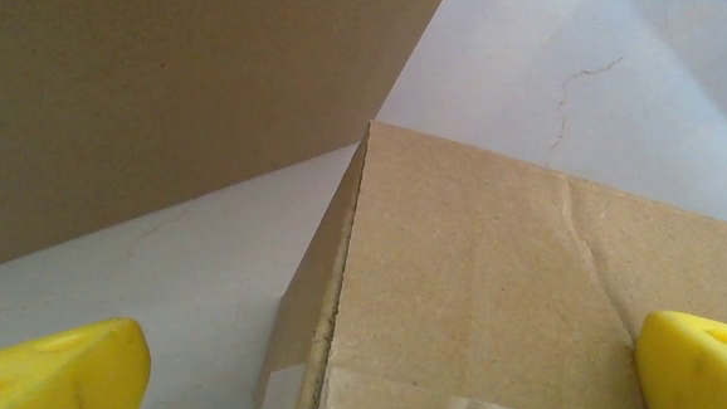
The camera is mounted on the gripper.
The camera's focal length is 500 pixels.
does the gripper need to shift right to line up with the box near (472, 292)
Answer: Yep
